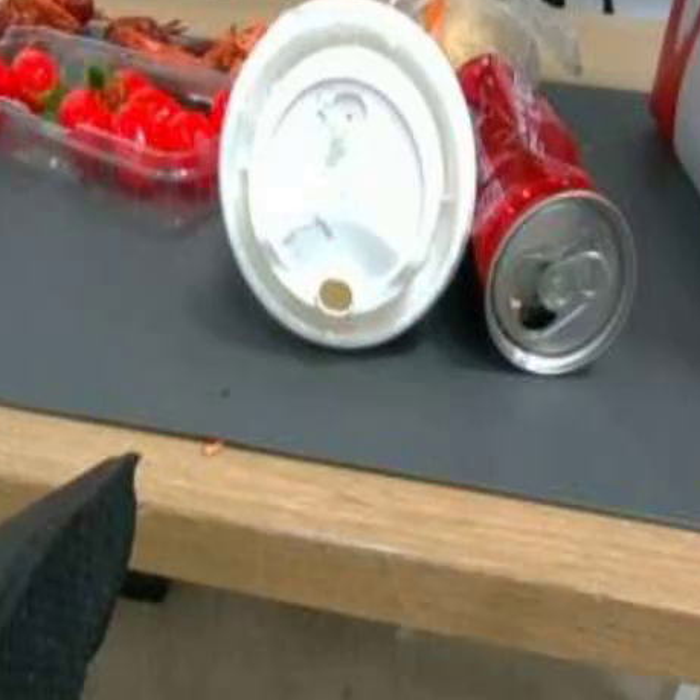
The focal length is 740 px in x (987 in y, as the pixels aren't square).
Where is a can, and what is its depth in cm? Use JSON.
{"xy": [552, 243], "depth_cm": 25.3}
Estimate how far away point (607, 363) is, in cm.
27.8
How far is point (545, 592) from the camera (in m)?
0.203
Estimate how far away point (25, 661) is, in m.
0.086
